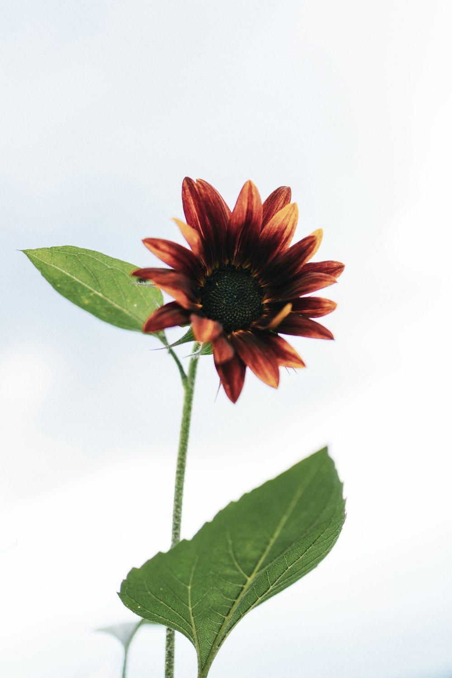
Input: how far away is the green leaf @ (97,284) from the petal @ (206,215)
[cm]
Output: ~7.7 cm
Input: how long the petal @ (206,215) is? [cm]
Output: I'd say 4.6 cm.
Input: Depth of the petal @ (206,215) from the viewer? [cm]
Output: 48.5 cm, roughly.
